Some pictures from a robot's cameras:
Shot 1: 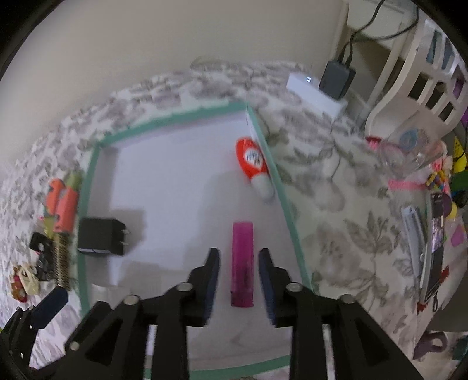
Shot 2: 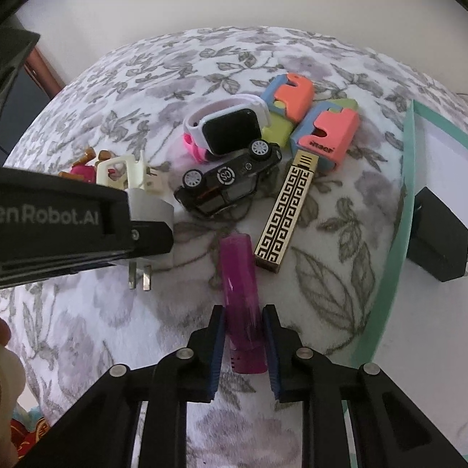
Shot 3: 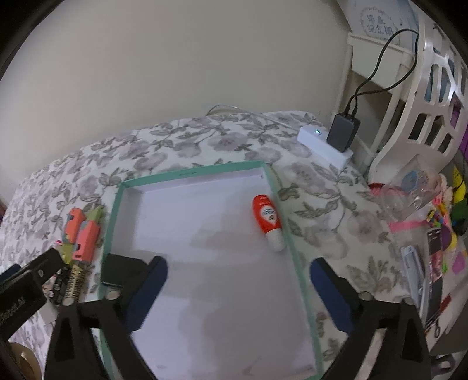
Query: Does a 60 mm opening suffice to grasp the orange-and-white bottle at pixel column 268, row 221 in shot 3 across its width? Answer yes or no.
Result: Yes
